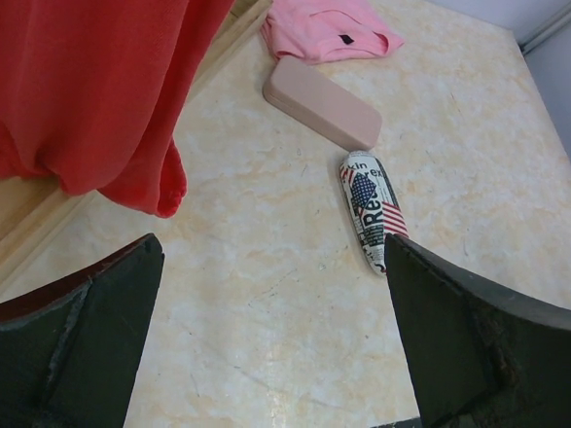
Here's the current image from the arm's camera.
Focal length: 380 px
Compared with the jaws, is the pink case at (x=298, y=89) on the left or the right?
Right

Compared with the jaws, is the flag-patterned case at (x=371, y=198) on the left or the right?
Right

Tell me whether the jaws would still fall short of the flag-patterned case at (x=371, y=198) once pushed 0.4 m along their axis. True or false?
False

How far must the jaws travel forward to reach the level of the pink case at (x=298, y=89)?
0.332 m

